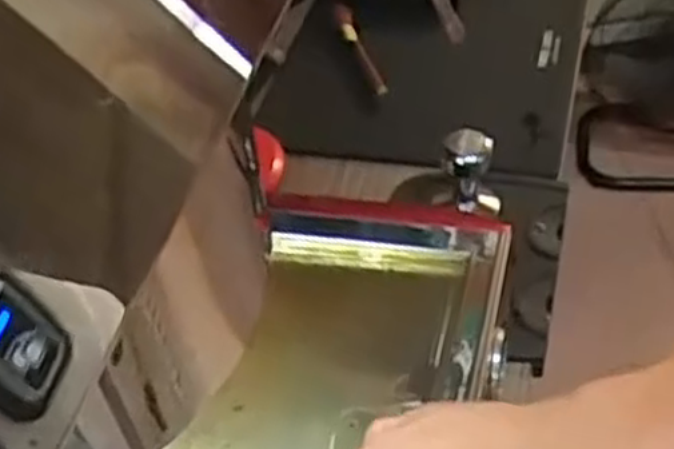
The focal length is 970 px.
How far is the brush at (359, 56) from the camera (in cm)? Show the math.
Edges: (336, 4), (381, 98)
True size parallel to the image plane ≈ 10.7 cm
Size in pixels = √((381 − 336)² + (98 − 4)²) = 104 px
Distance = focal length × true size ÷ size in pixels = 970 × 10.7 ÷ 104 = 99.8 cm
